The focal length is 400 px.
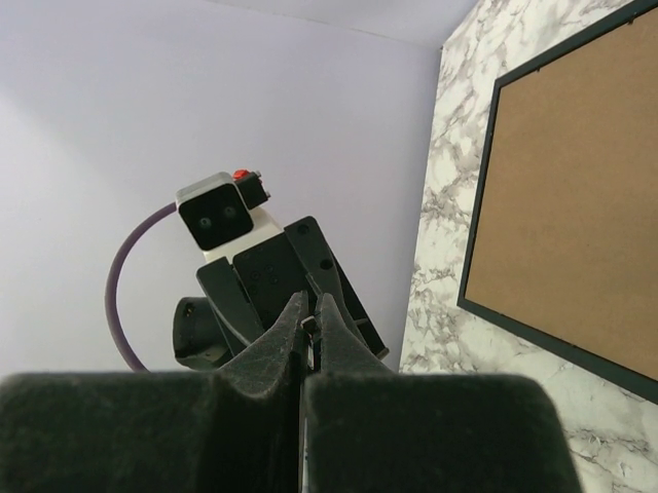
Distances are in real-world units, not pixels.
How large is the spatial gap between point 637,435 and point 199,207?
377 mm

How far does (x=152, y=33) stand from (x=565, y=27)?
2.419 ft

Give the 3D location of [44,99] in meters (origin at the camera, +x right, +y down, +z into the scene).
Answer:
(-0.554, -0.290, 0.767)

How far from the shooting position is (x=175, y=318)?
327 mm

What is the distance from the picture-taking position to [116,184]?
0.789 metres

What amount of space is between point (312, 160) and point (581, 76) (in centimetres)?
53.0

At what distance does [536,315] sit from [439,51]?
2.270 feet

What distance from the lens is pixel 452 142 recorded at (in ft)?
2.404

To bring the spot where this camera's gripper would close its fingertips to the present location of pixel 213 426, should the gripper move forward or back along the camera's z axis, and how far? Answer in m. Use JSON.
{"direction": "back", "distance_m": 0.111}

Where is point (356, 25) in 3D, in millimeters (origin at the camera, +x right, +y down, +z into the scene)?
(51, -478, 851)

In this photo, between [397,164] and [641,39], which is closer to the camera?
[641,39]

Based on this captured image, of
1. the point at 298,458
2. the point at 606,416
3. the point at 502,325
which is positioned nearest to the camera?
the point at 298,458

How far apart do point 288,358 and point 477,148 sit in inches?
24.78

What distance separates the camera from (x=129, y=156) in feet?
2.602

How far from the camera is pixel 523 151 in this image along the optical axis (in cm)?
50.0

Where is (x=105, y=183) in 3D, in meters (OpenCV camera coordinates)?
(-0.446, -0.130, 0.786)

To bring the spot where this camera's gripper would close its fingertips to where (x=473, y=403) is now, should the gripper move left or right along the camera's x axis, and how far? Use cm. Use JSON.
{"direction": "right", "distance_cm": 1.7}

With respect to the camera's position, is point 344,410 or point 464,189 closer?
point 344,410

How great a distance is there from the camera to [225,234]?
0.278m

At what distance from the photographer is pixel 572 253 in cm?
39.9

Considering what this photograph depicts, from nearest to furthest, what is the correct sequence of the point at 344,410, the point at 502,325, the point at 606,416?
the point at 344,410 < the point at 606,416 < the point at 502,325

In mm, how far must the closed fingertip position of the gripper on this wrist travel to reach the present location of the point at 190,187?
164

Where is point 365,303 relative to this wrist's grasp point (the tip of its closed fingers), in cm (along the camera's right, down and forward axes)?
(7.8, 9.7, 72.1)

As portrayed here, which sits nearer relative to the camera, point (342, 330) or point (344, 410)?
point (344, 410)

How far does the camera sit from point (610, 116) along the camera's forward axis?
375mm

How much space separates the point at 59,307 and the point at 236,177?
2.260ft

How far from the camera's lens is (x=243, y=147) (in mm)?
829
